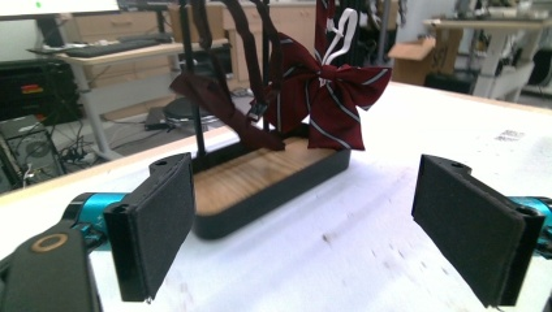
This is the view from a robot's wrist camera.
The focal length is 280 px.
Taking 10 centimeters as the threshold, is the black rack at x=188, y=52 beyond it from the camera? True or false? Answer: true
Which one is farther, camera-wise: the surface at x=275, y=100 or the surface at x=497, y=63? Answer: the surface at x=497, y=63
Which is farther from the spot the photo was taken from, the surface at x=468, y=26 or the surface at x=440, y=290? Answer: the surface at x=468, y=26
The surface at x=457, y=176 and the surface at x=288, y=274: which of them is farther from the lens? Answer: the surface at x=288, y=274
From this vantage point, how far off is the surface at x=366, y=74? Answer: 29.6 centimeters
